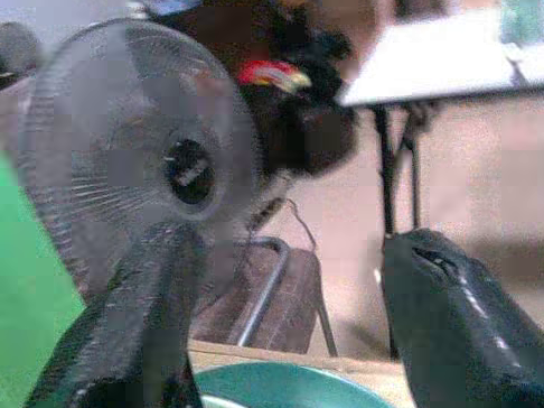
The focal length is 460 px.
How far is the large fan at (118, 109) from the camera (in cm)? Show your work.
Physical span ≈ 25.7 cm
Endpoints: (81, 31), (170, 218)
Apparent span = sqrt((170 - 81)^2 + (218 - 31)^2) = 207 px
Distance from the camera = focal length * physical span / apparent span = 460 * 25.7 / 207 = 57.1 cm
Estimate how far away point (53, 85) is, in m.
0.527
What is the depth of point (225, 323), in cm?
79.6
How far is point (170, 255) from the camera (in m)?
0.080
